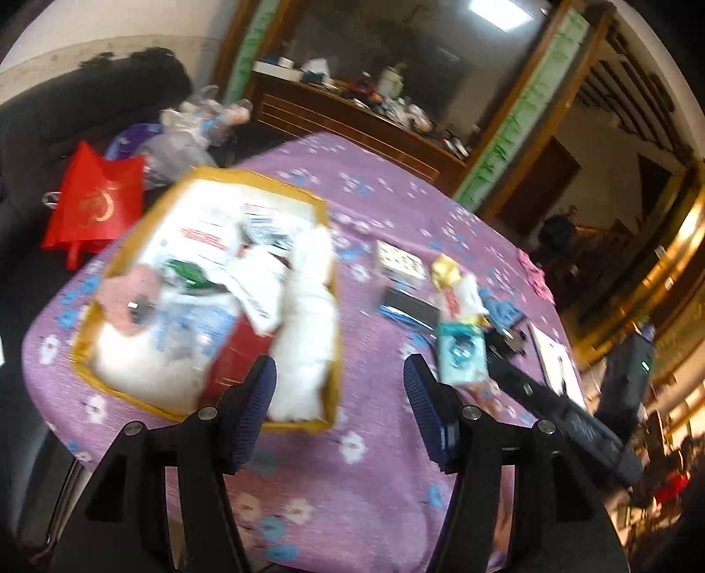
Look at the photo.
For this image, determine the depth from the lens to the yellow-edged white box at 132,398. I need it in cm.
Approximately 12 cm.
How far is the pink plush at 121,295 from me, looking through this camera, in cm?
Approximately 15 cm.
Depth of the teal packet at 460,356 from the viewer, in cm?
Approximately 28 cm.
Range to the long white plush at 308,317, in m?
Approximately 0.18 m.
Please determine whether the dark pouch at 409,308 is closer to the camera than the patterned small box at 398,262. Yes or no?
Yes.
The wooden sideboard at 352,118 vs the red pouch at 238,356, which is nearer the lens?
The red pouch.
